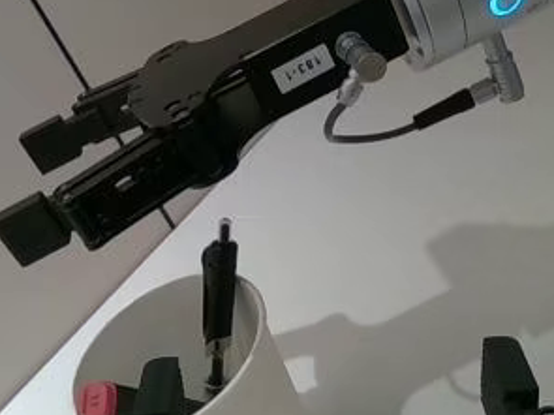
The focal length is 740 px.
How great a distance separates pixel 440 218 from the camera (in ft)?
1.578

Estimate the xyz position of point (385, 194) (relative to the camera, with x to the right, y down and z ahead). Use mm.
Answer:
(77, -10, 524)

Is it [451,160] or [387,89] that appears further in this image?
[387,89]

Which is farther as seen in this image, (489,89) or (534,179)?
(534,179)

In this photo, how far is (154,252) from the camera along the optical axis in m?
0.580

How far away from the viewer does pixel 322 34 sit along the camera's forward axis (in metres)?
0.238

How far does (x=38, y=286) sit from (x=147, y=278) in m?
0.078

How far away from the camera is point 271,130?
26.02 inches

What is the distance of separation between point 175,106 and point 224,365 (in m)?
0.139

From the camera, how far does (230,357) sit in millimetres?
340

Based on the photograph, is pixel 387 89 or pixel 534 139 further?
pixel 387 89

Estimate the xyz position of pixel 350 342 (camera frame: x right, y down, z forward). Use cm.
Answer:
(4.2, 7.6, 42.8)

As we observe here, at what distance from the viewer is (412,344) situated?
1.338 ft

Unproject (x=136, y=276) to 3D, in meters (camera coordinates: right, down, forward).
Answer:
(-0.105, 0.051, 0.566)

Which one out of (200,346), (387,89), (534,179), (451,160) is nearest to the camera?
(200,346)

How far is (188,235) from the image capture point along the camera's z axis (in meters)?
0.581

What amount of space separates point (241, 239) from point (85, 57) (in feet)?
0.565

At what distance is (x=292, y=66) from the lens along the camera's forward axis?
0.791ft

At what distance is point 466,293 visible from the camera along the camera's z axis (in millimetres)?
420

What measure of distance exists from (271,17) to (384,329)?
22.3 centimetres

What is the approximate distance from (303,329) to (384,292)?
0.053 metres

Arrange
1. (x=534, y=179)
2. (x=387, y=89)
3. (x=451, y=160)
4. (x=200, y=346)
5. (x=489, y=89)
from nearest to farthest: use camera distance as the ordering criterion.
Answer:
(x=489, y=89) → (x=200, y=346) → (x=534, y=179) → (x=451, y=160) → (x=387, y=89)

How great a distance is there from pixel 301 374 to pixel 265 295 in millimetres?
79
